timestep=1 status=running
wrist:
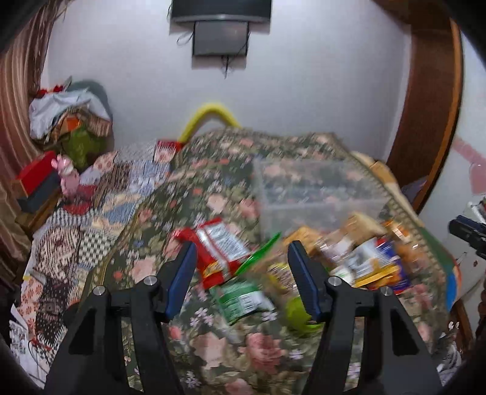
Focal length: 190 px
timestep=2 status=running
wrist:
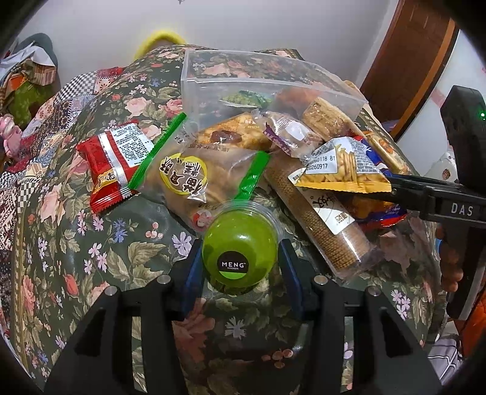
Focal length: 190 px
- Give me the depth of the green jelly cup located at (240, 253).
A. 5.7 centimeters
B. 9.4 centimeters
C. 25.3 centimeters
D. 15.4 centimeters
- B. 9.4 centimeters
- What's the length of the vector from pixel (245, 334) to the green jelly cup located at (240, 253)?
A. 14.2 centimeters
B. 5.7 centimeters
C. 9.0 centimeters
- B. 5.7 centimeters
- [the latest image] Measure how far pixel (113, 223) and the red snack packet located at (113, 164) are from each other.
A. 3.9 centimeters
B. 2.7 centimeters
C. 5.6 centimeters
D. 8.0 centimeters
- C. 5.6 centimeters
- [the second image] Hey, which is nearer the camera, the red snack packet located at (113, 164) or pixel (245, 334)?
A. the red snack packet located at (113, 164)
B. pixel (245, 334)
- B. pixel (245, 334)
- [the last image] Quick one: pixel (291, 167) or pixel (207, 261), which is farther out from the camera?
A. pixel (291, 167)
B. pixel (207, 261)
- A. pixel (291, 167)
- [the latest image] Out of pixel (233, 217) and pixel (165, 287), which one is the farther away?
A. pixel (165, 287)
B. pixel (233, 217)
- B. pixel (233, 217)
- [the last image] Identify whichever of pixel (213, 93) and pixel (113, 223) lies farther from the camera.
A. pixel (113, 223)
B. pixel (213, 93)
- B. pixel (213, 93)
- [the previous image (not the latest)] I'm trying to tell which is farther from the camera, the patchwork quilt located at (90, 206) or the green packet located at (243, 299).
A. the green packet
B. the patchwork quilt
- B. the patchwork quilt
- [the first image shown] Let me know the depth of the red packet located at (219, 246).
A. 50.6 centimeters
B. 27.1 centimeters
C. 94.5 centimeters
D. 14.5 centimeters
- B. 27.1 centimeters
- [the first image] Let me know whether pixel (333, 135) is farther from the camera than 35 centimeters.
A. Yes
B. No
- A. Yes
